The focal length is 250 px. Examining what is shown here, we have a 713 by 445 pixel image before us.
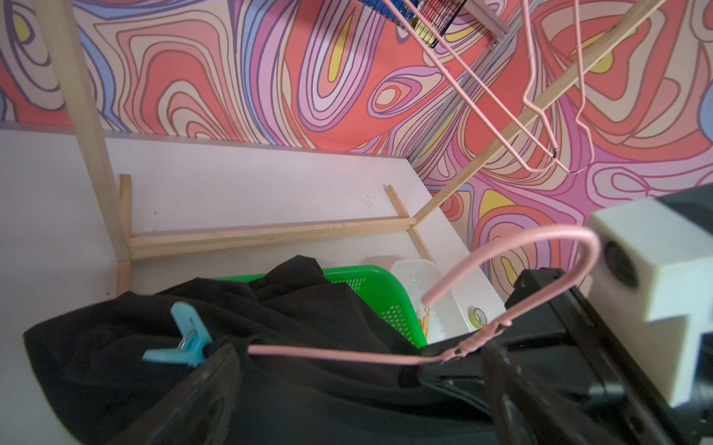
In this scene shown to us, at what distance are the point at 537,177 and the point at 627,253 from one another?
0.732 metres

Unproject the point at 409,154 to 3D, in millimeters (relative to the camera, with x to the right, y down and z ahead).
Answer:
(205, -245, 1003)

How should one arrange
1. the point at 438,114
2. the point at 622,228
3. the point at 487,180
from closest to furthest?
the point at 622,228 → the point at 487,180 → the point at 438,114

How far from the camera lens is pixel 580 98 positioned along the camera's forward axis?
61.1 centimetres

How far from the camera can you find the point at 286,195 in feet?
1.855

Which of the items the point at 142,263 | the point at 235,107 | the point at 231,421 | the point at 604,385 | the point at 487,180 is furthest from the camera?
the point at 487,180

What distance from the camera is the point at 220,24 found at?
0.429 m

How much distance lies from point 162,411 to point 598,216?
0.162 meters

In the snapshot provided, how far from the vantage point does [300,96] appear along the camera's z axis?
23.80 inches

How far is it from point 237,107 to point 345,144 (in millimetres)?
337

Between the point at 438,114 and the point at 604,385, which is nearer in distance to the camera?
the point at 604,385

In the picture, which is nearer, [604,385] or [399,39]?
[604,385]

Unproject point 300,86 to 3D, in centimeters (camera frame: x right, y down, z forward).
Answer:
(-13.5, -29.2, 58.5)

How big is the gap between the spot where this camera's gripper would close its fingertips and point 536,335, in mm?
107

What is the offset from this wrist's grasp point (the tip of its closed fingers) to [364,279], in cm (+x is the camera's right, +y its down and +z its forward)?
(1.2, 4.9, 34.3)

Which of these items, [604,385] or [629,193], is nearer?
[604,385]

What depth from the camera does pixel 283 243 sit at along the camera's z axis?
1.583 feet

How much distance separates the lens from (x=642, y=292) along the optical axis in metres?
0.090

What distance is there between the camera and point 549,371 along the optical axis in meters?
0.124

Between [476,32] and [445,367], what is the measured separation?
0.836m

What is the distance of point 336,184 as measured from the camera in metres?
0.674

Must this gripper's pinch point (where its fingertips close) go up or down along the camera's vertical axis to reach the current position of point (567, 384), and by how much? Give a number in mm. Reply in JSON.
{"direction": "down", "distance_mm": 24}

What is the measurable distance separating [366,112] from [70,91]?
2.121 feet

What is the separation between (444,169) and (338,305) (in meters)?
0.758

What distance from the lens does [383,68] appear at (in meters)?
0.653

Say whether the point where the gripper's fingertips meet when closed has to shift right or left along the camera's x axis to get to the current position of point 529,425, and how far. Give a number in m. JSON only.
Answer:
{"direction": "right", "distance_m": 0.049}

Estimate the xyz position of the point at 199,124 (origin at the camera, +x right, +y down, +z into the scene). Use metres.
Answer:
(-0.344, -0.192, 0.539)
